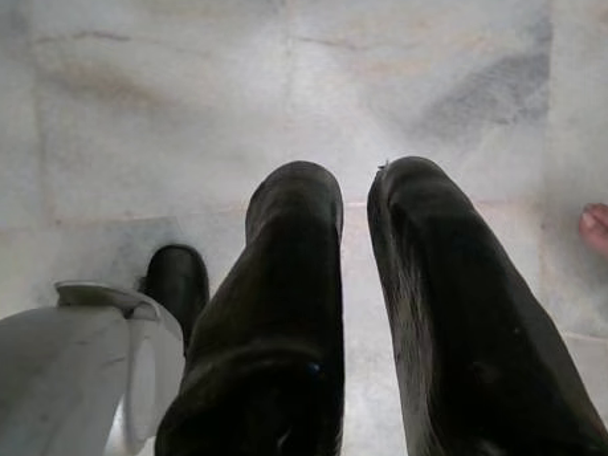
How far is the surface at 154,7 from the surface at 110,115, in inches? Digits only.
5.2
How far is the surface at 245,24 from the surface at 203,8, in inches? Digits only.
2.0
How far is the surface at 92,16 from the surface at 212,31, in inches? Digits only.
5.2
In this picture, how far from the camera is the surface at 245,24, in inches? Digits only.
24.6
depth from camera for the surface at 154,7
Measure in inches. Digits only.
24.4
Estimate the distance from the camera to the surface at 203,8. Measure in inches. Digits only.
24.5
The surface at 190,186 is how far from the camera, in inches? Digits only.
25.2
